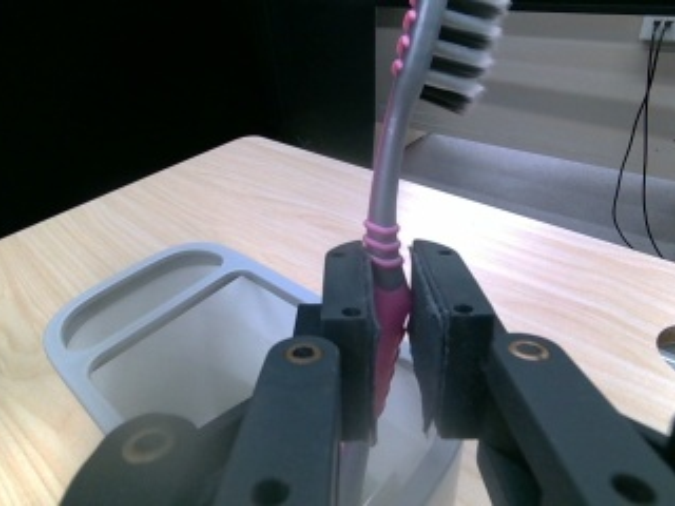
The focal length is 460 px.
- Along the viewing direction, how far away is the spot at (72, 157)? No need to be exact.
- 90 centimeters
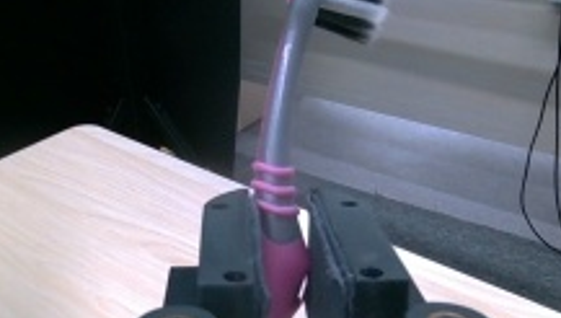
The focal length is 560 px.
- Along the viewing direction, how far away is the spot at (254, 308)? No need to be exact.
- 7 centimeters
